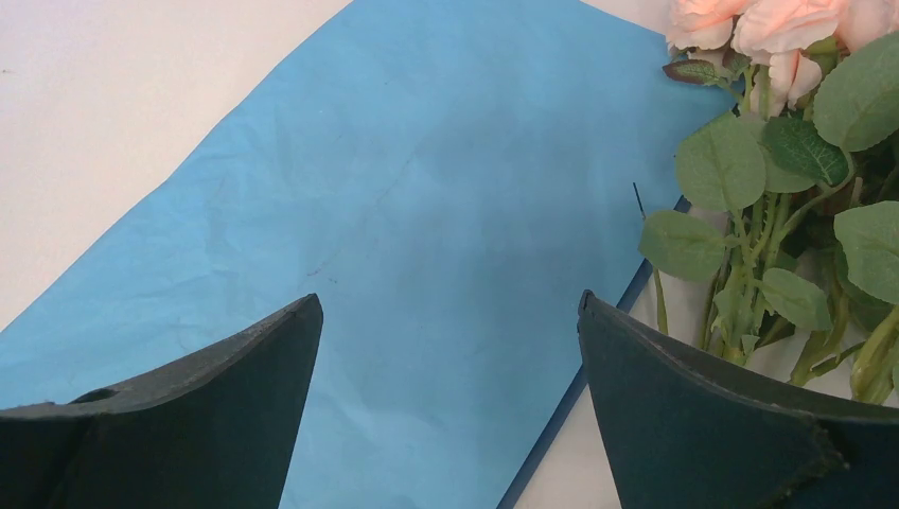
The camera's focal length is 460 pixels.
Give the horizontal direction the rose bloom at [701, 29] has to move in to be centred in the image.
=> Left.
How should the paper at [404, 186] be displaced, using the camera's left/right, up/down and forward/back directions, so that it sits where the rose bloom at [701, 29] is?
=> Right 16.7 centimeters; up 8.6 centimeters; back 1.4 centimeters.
